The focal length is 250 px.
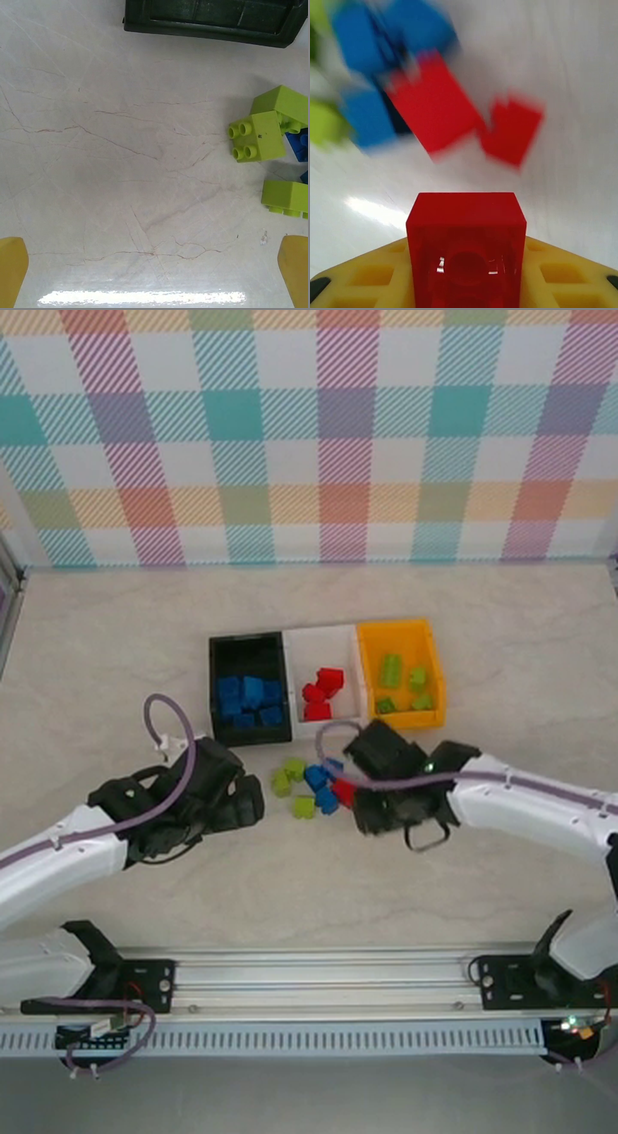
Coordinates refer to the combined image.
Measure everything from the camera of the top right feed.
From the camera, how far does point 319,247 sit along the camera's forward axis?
172mm

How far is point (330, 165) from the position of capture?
0.17m

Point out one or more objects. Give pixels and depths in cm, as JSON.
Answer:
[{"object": "red lego", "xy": [466, 238], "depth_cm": 6.4}]

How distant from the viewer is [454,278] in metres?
0.07

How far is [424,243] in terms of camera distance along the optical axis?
2.52 inches

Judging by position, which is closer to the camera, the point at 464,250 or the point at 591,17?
the point at 464,250

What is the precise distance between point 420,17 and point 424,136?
0.06 meters

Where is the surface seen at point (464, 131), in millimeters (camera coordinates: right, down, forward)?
(0, -11, 120)

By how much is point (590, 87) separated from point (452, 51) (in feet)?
0.27

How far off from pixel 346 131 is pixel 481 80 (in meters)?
0.08

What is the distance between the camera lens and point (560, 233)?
0.15 metres

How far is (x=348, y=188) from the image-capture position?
165 millimetres

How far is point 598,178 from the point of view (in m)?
0.14

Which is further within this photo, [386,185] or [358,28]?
[386,185]

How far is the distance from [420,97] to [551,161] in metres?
0.08

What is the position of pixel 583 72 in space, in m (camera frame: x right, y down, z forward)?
(0.067, -0.046, 0.140)

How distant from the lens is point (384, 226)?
0.538 ft

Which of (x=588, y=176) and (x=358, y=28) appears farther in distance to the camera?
(x=588, y=176)
